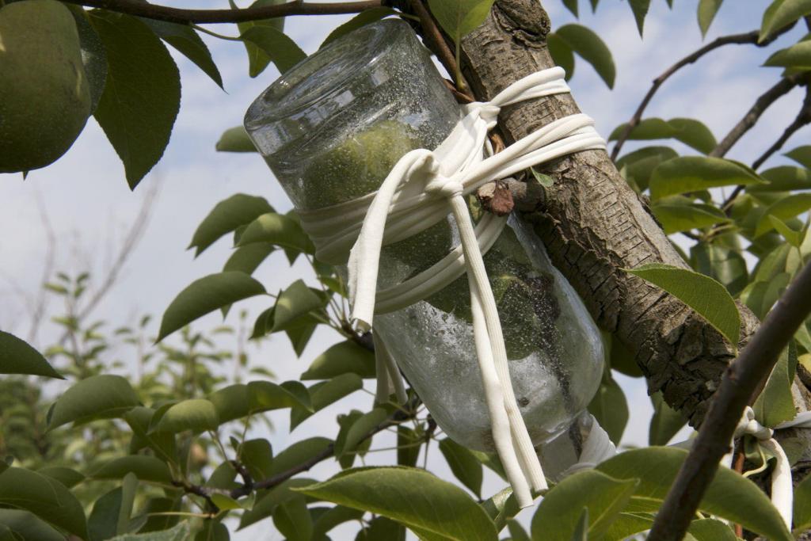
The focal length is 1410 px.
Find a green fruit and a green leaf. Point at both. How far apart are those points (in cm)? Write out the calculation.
Green fruit: at (357, 164), depth ≈ 64.5 cm
Green leaf: at (135, 93), depth ≈ 70.4 cm
Offset in the image plane ≈ 11.9 cm
Depth offset = 70.4 - 64.5 = 5.9 cm
Total distance = sqrt(offset in the image plane^2 + depth offset^2) = sqrt(11.9^2 + 5.9^2) = 13.3 cm
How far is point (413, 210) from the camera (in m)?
0.63
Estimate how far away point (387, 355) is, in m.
0.71
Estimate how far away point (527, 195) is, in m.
0.66
